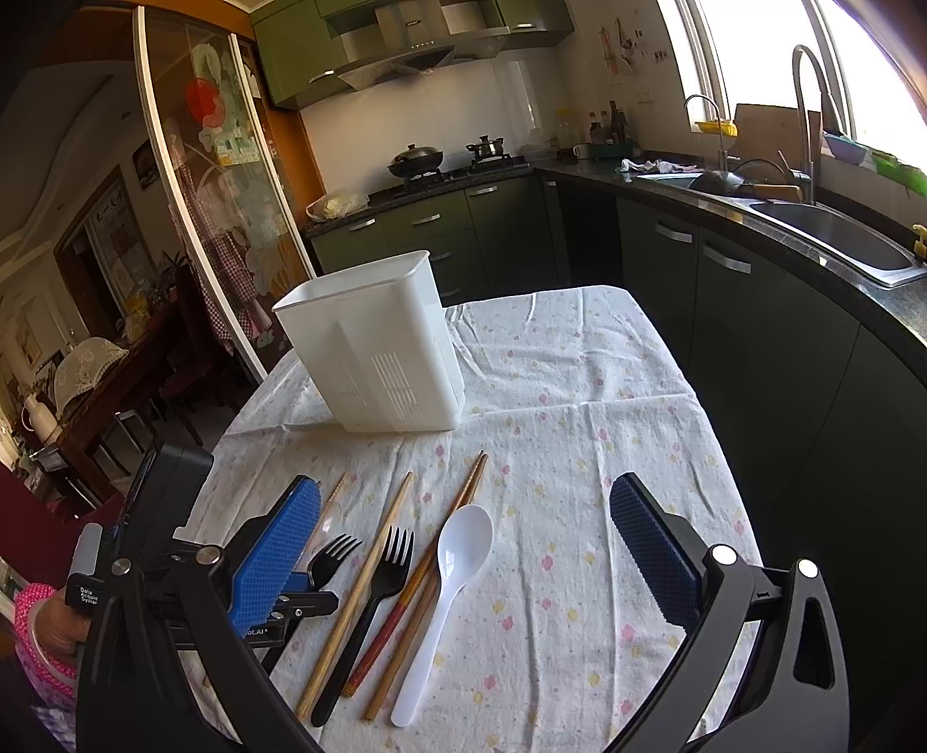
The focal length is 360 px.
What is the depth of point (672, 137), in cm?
108.8
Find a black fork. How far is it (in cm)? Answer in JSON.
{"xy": [391, 573], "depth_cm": 23.1}
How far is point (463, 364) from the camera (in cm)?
42.2
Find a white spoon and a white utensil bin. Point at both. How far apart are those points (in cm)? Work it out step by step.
White spoon: at (464, 542), depth ≈ 24.0 cm
White utensil bin: at (368, 331), depth ≈ 27.6 cm
Gap in the image plane ≈ 17.4 cm
Depth gap = 27.6 − 24.0 = 3.6 cm
Total distance = √(gap in the image plane² + depth gap²) = √(17.4² + 3.6²) = 17.8 cm
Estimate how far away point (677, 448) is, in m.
0.251
